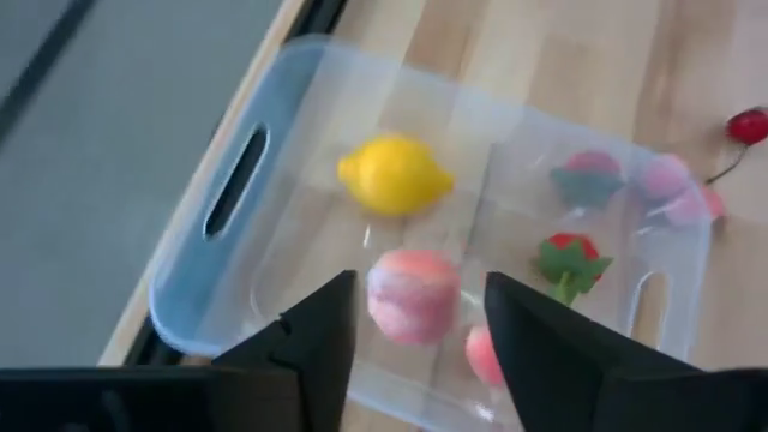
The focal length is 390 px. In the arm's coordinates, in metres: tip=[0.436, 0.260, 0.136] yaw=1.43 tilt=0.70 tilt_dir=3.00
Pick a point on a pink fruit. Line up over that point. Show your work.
Pink fruit: pixel (411, 295)
Spot straight below the gripper: (423, 288)
Gap right in the picture: about -0.004 m
Gap up in the picture: about -0.003 m
Picture right, in the arm's axes = (cos(yaw), sin(yaw)) = (cos(1.43), sin(1.43)) = (0.140, 0.990)
Picture up, in the arm's axes = (-sin(yaw), cos(yaw)) = (-0.990, 0.140)
Move = gap right * picture right + gap up * picture up = -0.004 * (0.140, 0.990) + (-0.003) * (-0.990, 0.140) = (0.002, -0.004) m
Target = tip + move = (0.436, 0.260) + (0.002, -0.004) = (0.438, 0.256) m
Distance to move = sqrt(0.002^2 + (-0.004)^2) = 0.004 m
Lined up before moving (within 0.02 m)? 0.004 < 0.02, so yes
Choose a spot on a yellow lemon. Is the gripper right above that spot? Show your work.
Yellow lemon: pixel (394, 175)
Spot straight below the gripper: (423, 288)
Gap right in the picture: about -0.008 m
Gap up in the picture: about 0.070 m
Picture right, in the arm's axes = (cos(yaw), sin(yaw)) = (cos(1.43), sin(1.43)) = (0.140, 0.990)
Picture up, in the arm's axes = (-sin(yaw), cos(yaw)) = (-0.990, 0.140)
Move = gap right * picture right + gap up * picture up = -0.008 * (0.140, 0.990) + 0.070 * (-0.990, 0.140) = (-0.070, 0.002) m
Target = tip + move = (0.436, 0.260) + (-0.070, 0.002) = (0.366, 0.262) m
Distance to move = sqrt((-0.070)^2 + 0.002^2) = 0.070 m
Lined up (within 0.02 m)? 0.070 >= 0.02, so no
